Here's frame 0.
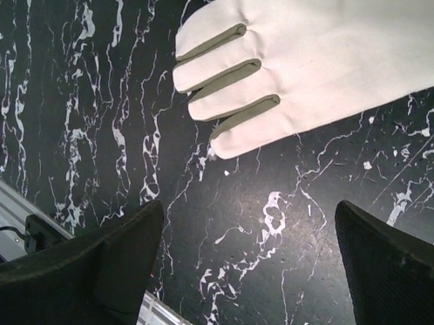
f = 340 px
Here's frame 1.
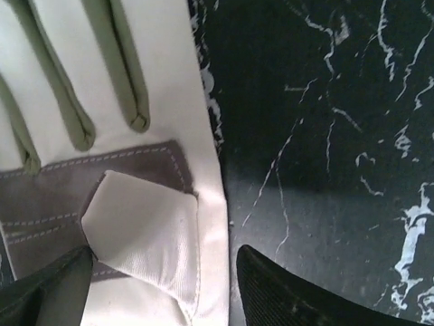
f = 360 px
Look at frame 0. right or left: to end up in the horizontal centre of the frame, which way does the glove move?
left
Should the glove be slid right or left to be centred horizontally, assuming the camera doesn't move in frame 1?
right
